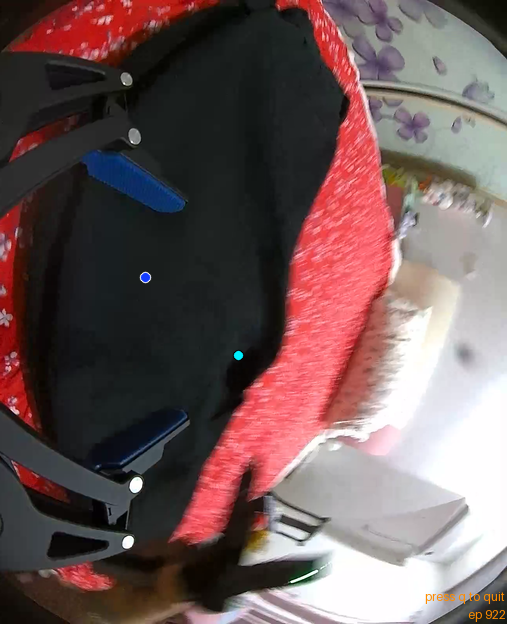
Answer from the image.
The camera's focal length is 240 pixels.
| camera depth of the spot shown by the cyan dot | 231 millimeters. |
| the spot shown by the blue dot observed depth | 130 millimeters. |
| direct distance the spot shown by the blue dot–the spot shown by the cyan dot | 128 millimeters. |
